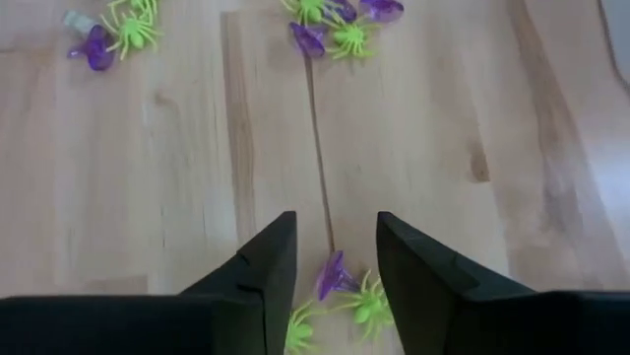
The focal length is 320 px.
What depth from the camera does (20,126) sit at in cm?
15.9

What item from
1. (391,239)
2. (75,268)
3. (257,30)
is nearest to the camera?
(391,239)

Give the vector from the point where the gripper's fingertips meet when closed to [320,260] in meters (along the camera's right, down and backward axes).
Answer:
(-0.007, 0.022, -0.044)

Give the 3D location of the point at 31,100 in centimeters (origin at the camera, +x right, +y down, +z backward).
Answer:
(-14.4, -3.9, -16.1)

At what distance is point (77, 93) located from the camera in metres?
0.16

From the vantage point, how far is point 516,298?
46mm

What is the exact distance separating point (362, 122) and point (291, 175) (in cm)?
4.6

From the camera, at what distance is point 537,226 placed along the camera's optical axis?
16.0 centimetres

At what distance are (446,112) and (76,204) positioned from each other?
7.56 inches

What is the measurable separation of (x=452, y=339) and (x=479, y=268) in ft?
0.05

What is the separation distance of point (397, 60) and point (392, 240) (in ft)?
0.39

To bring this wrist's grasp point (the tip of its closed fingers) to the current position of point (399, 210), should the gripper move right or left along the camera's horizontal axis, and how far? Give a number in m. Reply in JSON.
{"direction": "right", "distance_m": 0.032}

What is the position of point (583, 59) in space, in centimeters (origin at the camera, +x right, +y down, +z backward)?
(15.2, -6.6, -17.8)

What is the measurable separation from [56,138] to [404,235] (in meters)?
0.17

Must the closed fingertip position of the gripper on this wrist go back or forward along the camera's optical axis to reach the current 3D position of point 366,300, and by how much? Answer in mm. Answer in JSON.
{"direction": "forward", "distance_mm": 41}

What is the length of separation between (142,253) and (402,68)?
16.2 centimetres

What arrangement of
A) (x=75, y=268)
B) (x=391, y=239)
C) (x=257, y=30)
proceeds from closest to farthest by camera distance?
(x=391, y=239) < (x=75, y=268) < (x=257, y=30)

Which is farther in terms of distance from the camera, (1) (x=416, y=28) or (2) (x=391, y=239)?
(1) (x=416, y=28)

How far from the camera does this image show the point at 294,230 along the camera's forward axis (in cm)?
9.2

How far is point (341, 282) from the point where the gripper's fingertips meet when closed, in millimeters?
53

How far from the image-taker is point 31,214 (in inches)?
5.96

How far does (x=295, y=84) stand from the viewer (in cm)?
16.9

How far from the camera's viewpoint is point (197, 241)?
0.500 ft

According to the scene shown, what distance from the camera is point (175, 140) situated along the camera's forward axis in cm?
16.1

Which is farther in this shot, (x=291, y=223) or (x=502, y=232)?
(x=502, y=232)

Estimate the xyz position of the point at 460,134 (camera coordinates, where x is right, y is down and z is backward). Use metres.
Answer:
(0.077, -0.022, -0.167)
